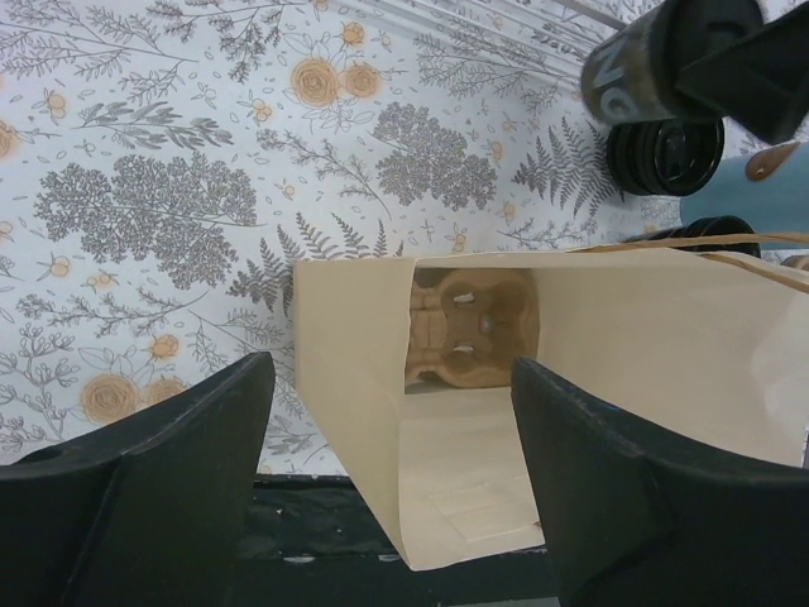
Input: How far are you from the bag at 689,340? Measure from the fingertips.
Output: My estimate: 23.0 centimetres.
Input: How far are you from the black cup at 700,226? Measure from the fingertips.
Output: My estimate: 40.0 centimetres.
